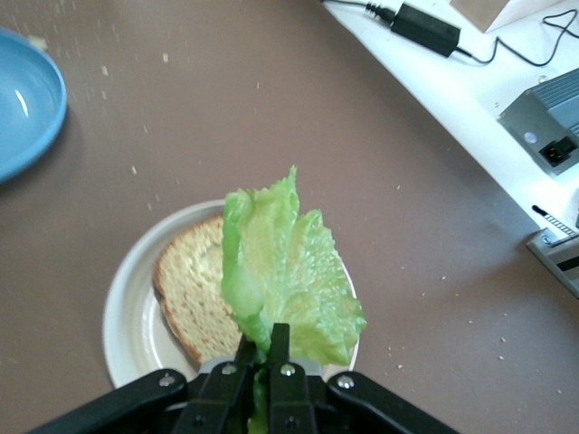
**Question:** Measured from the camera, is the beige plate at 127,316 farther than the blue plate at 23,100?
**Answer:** no

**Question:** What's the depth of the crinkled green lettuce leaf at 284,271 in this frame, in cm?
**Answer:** 15.8

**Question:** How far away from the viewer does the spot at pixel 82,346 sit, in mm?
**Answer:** 261

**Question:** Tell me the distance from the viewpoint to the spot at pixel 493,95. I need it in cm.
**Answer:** 55.3

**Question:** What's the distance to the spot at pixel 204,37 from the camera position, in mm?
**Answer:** 452

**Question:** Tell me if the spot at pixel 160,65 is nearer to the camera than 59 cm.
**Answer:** yes

